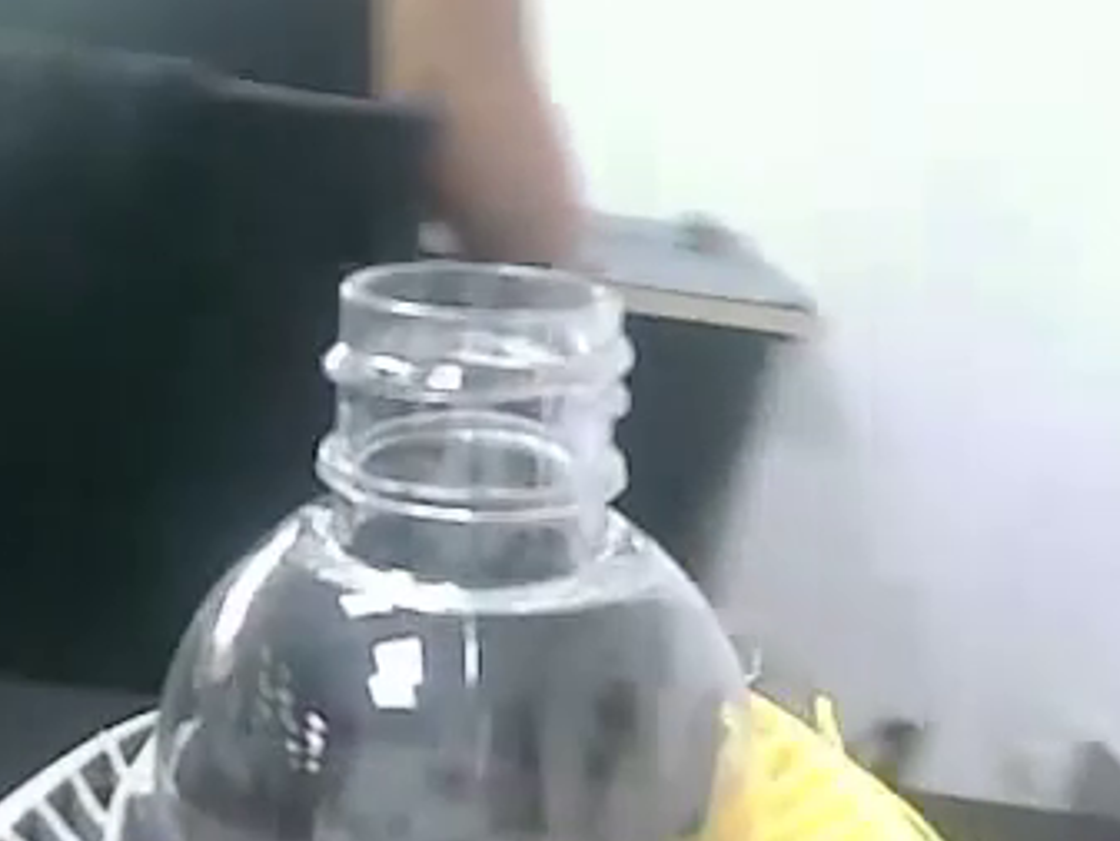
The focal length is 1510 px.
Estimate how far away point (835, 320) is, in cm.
182.1
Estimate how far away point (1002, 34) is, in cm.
165.3
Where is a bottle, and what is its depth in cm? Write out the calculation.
Pixel: (450, 722)
Edge pixels: (157, 767), (739, 767)
Size in pixels = 739 - 157 = 582 px
True size ~ 4.0 cm
Distance from the camera = focal length * true size / size in pixels = 1510 * 4.0 / 582 = 10.4 cm
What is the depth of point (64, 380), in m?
0.610
